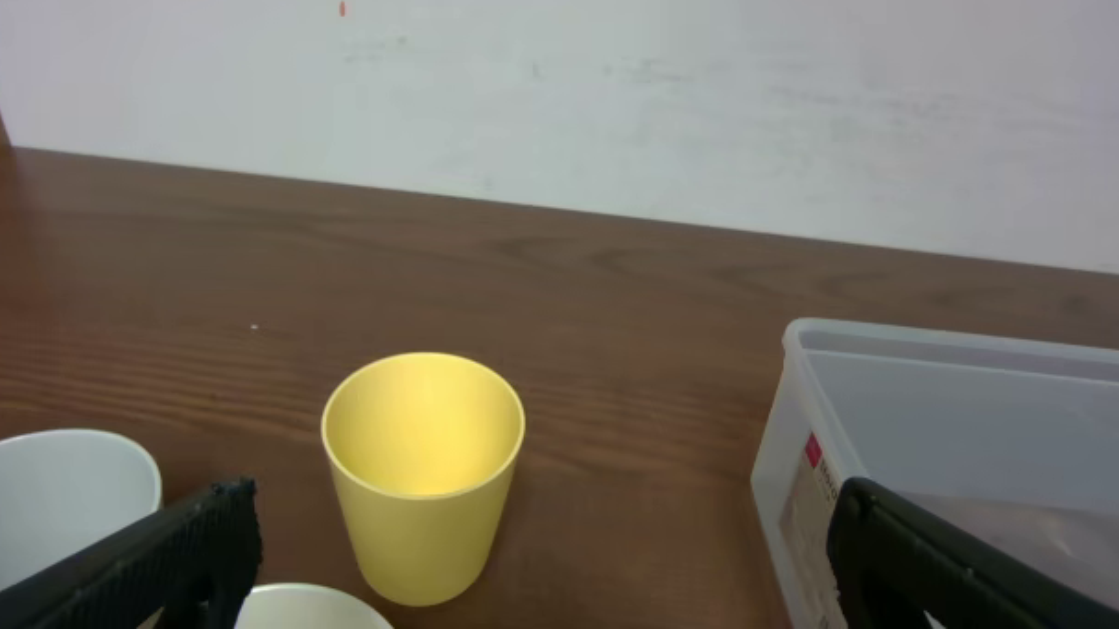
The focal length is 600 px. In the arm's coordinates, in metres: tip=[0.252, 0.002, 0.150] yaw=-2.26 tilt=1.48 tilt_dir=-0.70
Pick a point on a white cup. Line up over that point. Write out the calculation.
White cup: pixel (47, 489)
Going straight down, the gripper lands: below the picture
Error right in the picture ≈ -0.155 m
Error up in the picture ≈ 0.075 m
Picture right, in the arm's axes = (cos(yaw), sin(yaw)) = (cos(-2.26), sin(-2.26)) = (-0.636, -0.772)
Picture up, in the arm's axes = (-sin(yaw), cos(yaw)) = (0.772, -0.636)
Move = error right × picture right + error up × picture up = -0.155 × (-0.636, -0.772) + 0.075 × (0.772, -0.636) = (0.156, 0.072) m
Goal = tip + move = (0.252, 0.002) + (0.156, 0.072) = (0.408, 0.074) m
Length of the move = √(0.156² + 0.072²) = 0.172 m
Lined up already (within 0.02 m)? 0.172 ≥ 0.02, so no
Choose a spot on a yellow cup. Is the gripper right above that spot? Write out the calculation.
Yellow cup: pixel (424, 414)
Going straight down, the gripper lands: below the picture
Error right in the picture ≈ -0.036 m
Error up in the picture ≈ 0.133 m
Picture right, in the arm's axes = (cos(yaw), sin(yaw)) = (cos(-2.26), sin(-2.26)) = (-0.636, -0.772)
Picture up, in the arm's axes = (-sin(yaw), cos(yaw)) = (0.772, -0.636)
Move = error right × picture right + error up × picture up = -0.036 × (-0.636, -0.772) + 0.133 × (0.772, -0.636) = (0.126, -0.057) m
Goal = tip + move = (0.252, 0.002) + (0.126, -0.057) = (0.378, -0.055) m
Length of the move = √(0.126² + (-0.057)²) = 0.138 m
Lined up (within 0.02 m)? 0.138 ≥ 0.02, so no
